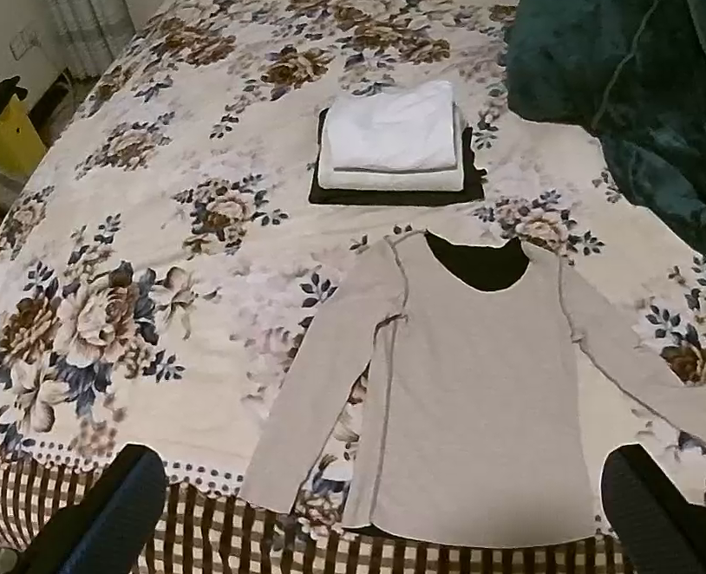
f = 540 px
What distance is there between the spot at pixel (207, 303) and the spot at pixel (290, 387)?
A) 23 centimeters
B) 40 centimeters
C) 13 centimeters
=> C)
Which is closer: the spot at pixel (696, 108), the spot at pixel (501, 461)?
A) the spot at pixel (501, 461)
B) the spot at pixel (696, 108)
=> A)
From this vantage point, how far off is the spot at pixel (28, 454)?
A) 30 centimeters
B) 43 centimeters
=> B)
